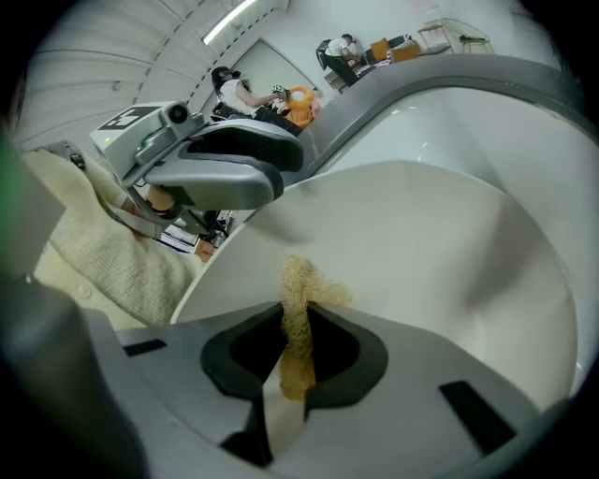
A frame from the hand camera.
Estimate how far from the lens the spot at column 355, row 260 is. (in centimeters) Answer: Maybe 13.5cm.
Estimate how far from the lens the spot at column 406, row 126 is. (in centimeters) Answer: Maybe 11.2cm.
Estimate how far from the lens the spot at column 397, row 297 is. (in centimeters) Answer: Maybe 12.0cm.
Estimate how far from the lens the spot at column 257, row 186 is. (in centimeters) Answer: Maybe 6.4cm.
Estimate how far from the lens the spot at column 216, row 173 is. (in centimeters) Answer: Maybe 6.1cm.
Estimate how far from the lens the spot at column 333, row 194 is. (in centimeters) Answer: Maybe 12.3cm.
